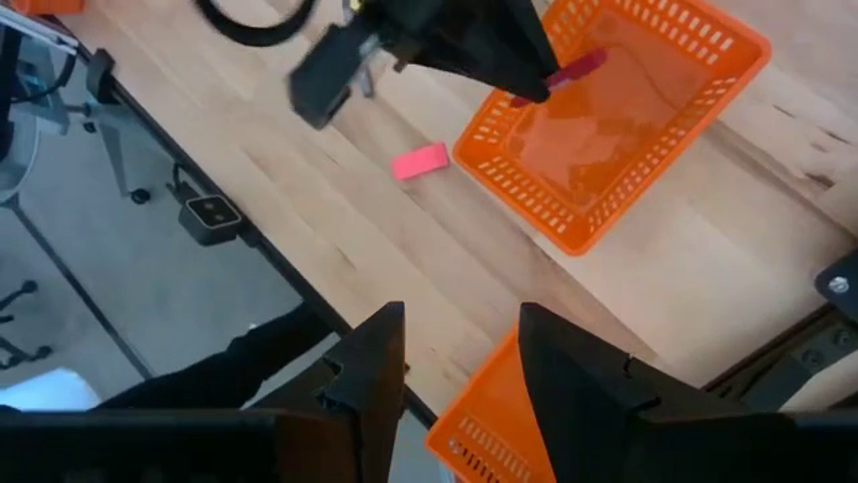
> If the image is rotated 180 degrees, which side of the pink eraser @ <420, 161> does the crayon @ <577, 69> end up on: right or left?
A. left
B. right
A
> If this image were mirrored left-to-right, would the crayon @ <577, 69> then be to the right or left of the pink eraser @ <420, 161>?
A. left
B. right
A
